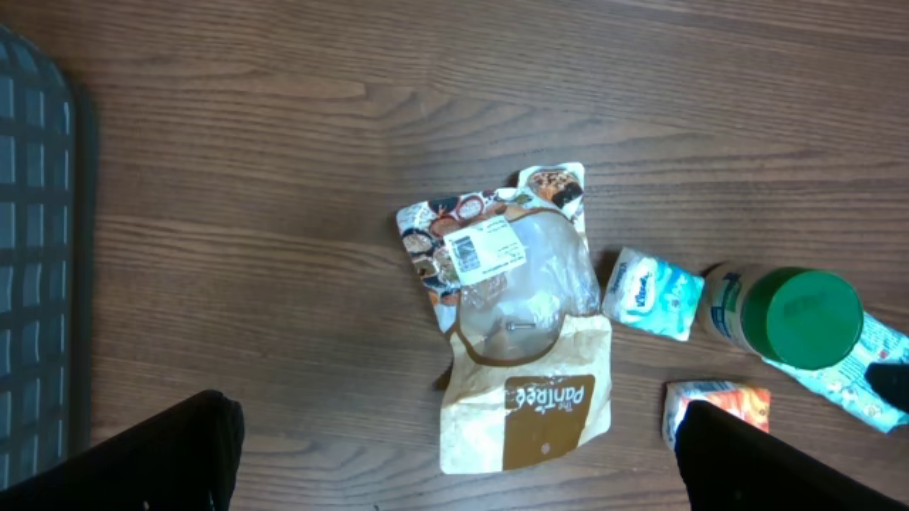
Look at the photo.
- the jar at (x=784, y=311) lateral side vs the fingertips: Right
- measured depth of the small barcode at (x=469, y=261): 31.5 centimetres
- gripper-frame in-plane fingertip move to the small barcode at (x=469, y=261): 0.9 centimetres to the right, 7.0 centimetres down
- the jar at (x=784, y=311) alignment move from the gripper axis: 21.1 centimetres to the right, 8.9 centimetres down
